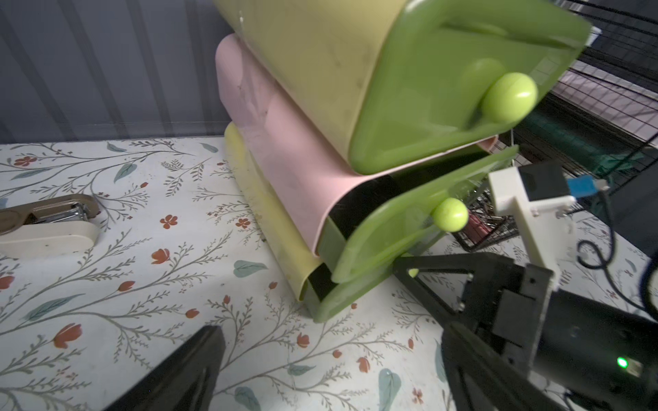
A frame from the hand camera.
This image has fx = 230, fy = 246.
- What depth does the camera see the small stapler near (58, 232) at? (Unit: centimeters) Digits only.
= 19
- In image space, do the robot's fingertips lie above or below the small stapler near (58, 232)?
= below
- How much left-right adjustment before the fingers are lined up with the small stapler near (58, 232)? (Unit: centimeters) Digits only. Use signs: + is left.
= 22
